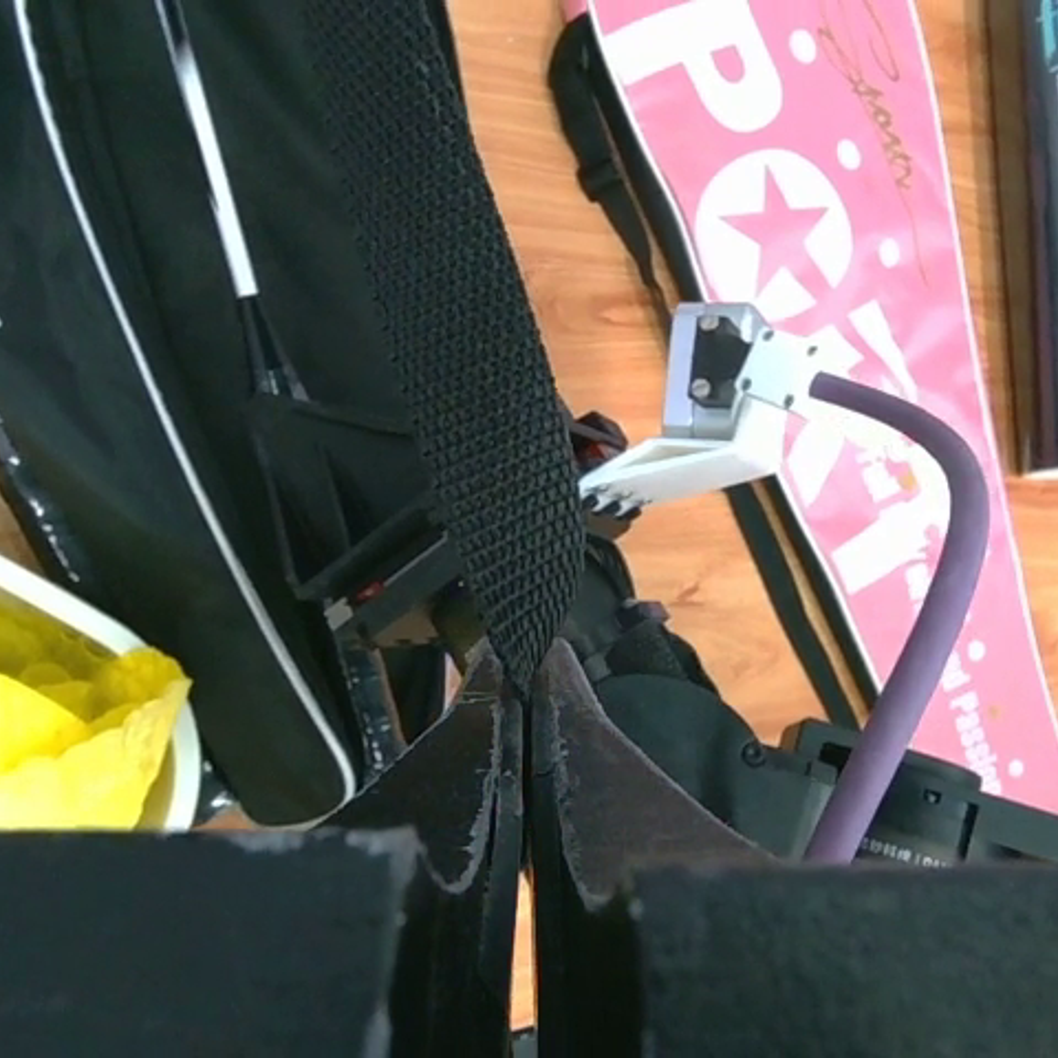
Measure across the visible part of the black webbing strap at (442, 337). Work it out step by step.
Real size ~ 1.6 cm
Endpoints: (392, 353), (529, 311)
Apparent size = sqrt((529 - 392)**2 + (353 - 311)**2) = 143 px
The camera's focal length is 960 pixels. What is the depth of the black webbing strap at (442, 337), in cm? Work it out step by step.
Depth = focal length * real size / apparent size = 960 * 1.6 / 143 = 10.7 cm
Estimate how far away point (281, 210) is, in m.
0.399
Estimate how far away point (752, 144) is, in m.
0.523
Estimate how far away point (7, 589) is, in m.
0.308
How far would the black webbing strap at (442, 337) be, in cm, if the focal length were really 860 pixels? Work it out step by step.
Depth = focal length * real size / apparent size = 860 * 1.6 / 143 = 9.6 cm
